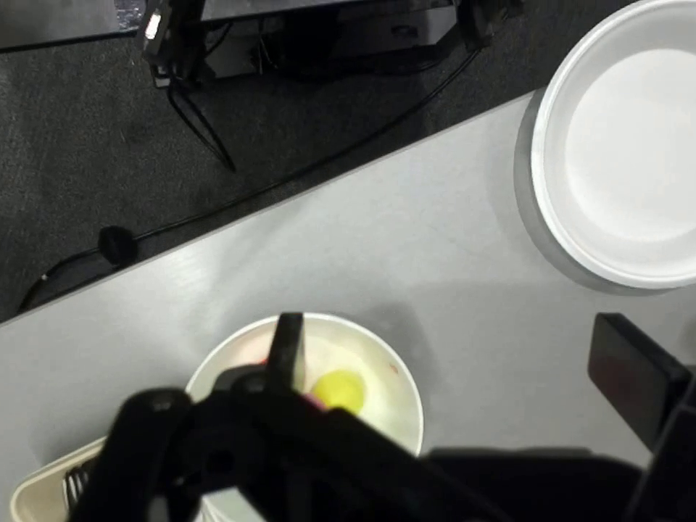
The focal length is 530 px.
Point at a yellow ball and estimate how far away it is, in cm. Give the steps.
Position in the image: (338, 388)
Edge pixels: (315, 384), (364, 395)
Size in the image = √((364 - 315)² + (395 - 384)²) = 50 px
Real size ≈ 4.1 cm
Depth = focal length · real size / size in the image = 530 · 4.1 / 50 = 43.5 cm
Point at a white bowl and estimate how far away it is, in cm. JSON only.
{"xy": [667, 153], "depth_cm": 43.7}
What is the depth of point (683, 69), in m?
0.425
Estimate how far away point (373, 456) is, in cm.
8.7
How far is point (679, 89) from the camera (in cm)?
42.8
